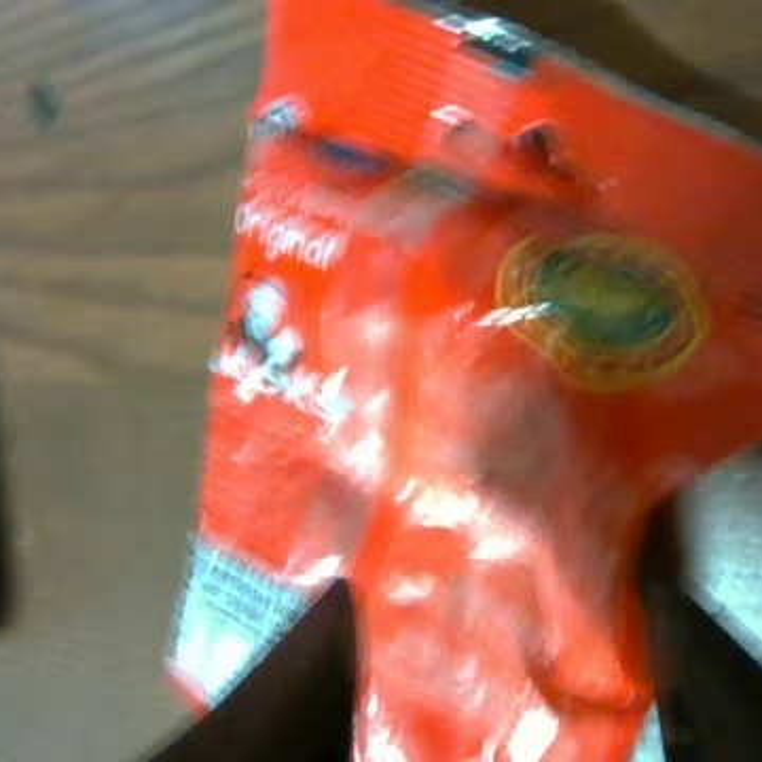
- Distance from the jaw tips to the red snack bag located at (540, 318) along the approach axis?
- 19 millimeters.
- aligned with the red snack bag located at (540, 318) within 23 millimeters? (yes/no)
- No.
